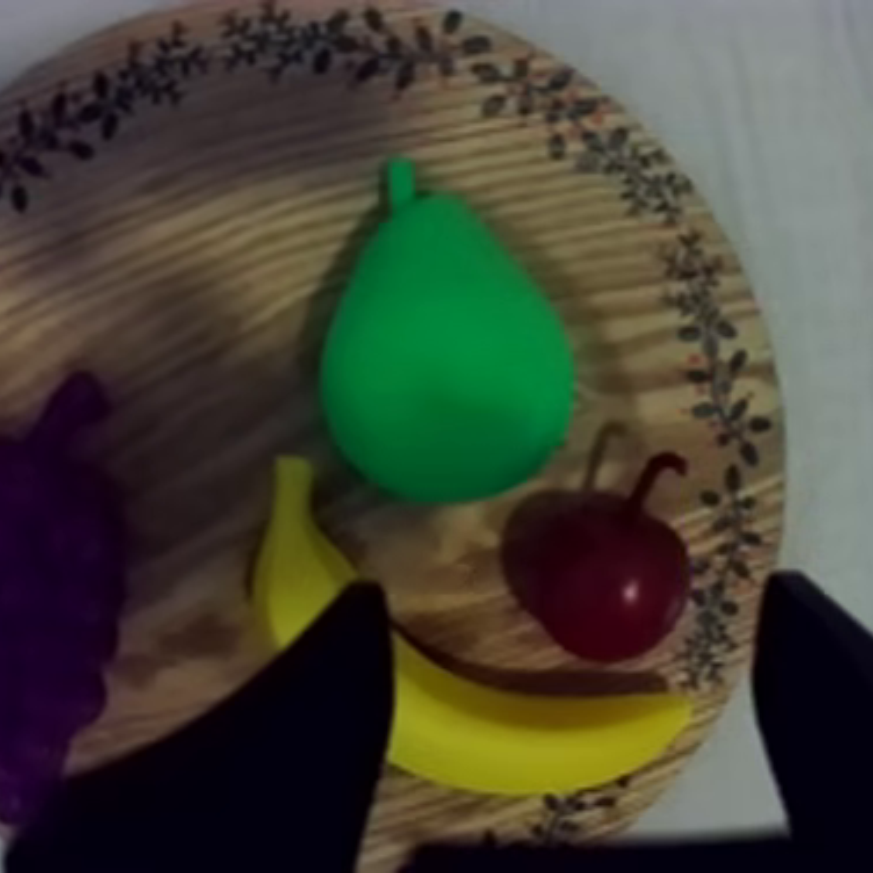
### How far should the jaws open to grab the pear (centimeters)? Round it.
7 centimeters.

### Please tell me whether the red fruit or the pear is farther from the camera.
The red fruit.

